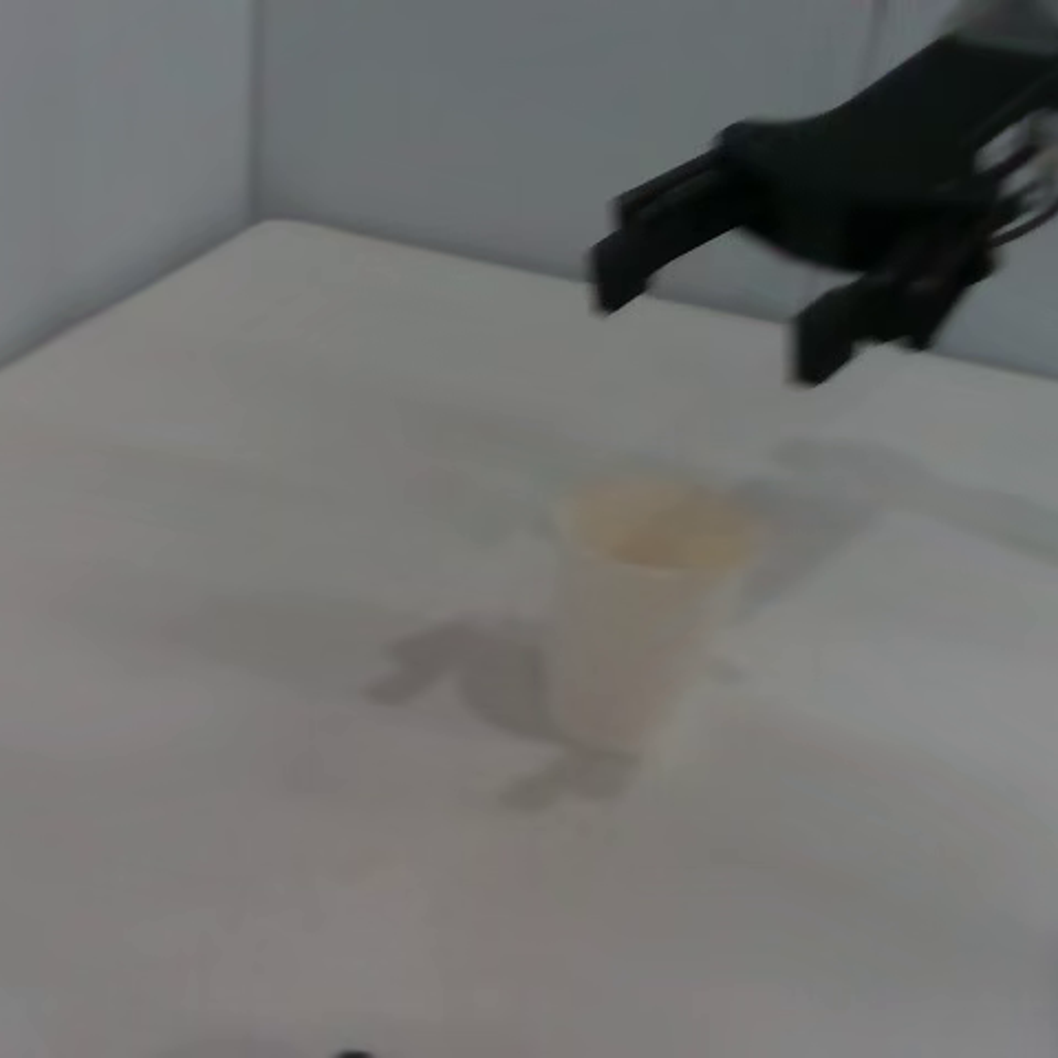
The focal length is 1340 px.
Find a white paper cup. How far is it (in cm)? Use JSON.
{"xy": [657, 527], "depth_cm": 47.7}
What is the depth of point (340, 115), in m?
0.90
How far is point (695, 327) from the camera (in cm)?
87.1
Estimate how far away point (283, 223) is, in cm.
93.5
